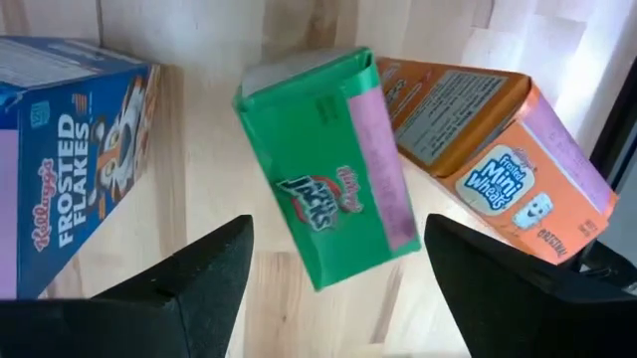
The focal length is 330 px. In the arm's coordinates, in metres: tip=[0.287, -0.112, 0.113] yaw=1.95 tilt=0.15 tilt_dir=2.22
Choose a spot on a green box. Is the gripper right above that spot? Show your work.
Green box: at (328, 169)
Where the gripper would land: (348, 233)
Error right in the image: about -0.007 m
Error up in the image: about 0.023 m
Image right, in the arm's axes = (cos(yaw), sin(yaw)) = (cos(1.95), sin(1.95)) = (-0.370, 0.929)
Image up, in the arm's axes = (-sin(yaw), cos(yaw)) = (-0.929, -0.370)
Move = error right * image right + error up * image up = -0.007 * (-0.370, 0.929) + 0.023 * (-0.929, -0.370) = (-0.019, -0.015) m
Target = tip + move = (0.287, -0.112) + (-0.019, -0.015) = (0.268, -0.127) m
Length of the move = sqrt((-0.019)^2 + (-0.015)^2) = 0.024 m
Lined up (within 0.02 m)? 0.024 >= 0.02, so no
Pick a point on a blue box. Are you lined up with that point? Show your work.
Blue box: at (70, 169)
Where the gripper would land: (348, 233)
Error right in the image: about -0.090 m
Error up in the image: about 0.021 m
Image right, in the arm's axes = (cos(yaw), sin(yaw)) = (cos(1.95), sin(1.95)) = (-0.370, 0.929)
Image up, in the arm's axes = (-sin(yaw), cos(yaw)) = (-0.929, -0.370)
Move = error right * image right + error up * image up = -0.090 * (-0.370, 0.929) + 0.021 * (-0.929, -0.370) = (0.014, -0.091) m
Target = tip + move = (0.287, -0.112) + (0.014, -0.091) = (0.301, -0.203) m
Length of the move = sqrt(0.014^2 + (-0.091)^2) = 0.092 m
Lined up (within 0.02 m)? 0.092 >= 0.02, so no
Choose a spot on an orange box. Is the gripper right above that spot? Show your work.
Orange box: at (498, 140)
Where the gripper would land: (348, 233)
Error right in the image: about 0.049 m
Error up in the image: about 0.030 m
Image right, in the arm's axes = (cos(yaw), sin(yaw)) = (cos(1.95), sin(1.95)) = (-0.370, 0.929)
Image up, in the arm's axes = (-sin(yaw), cos(yaw)) = (-0.929, -0.370)
Move = error right * image right + error up * image up = 0.049 * (-0.370, 0.929) + 0.030 * (-0.929, -0.370) = (-0.046, 0.034) m
Target = tip + move = (0.287, -0.112) + (-0.046, 0.034) = (0.241, -0.078) m
Length of the move = sqrt((-0.046)^2 + 0.034^2) = 0.057 m
Lined up (within 0.02 m)? 0.057 >= 0.02, so no
